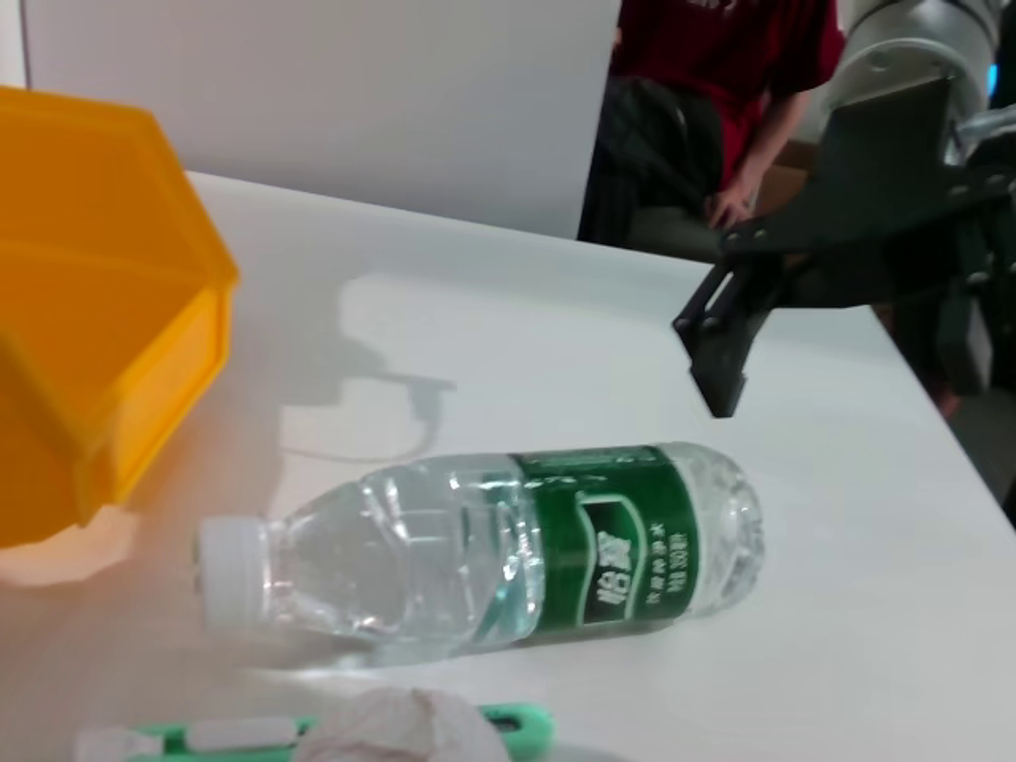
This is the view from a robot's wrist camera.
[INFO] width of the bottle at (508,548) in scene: 6.1 centimetres
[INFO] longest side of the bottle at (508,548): 17.3 centimetres
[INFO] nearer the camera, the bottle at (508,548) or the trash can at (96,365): The bottle
